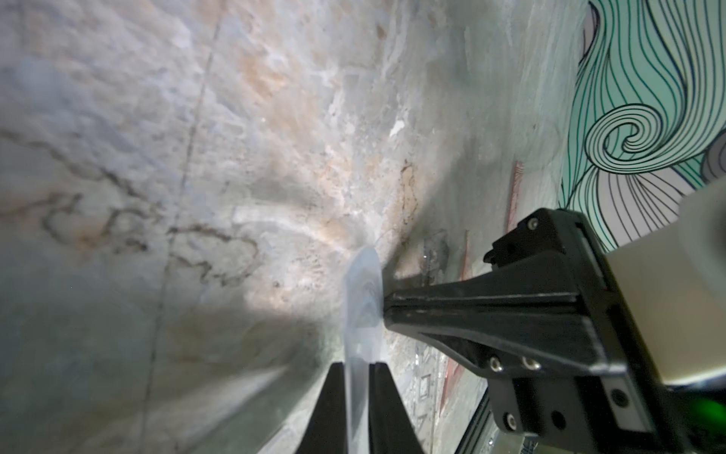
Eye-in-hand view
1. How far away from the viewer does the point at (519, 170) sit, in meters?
Approximately 0.263 m
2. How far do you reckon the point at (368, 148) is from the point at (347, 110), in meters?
Approximately 0.016 m
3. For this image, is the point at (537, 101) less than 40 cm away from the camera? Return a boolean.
True
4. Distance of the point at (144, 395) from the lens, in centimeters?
Approximately 5.9 cm
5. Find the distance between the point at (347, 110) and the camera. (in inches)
Approximately 3.5 in
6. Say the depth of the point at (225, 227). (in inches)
Approximately 2.6 in
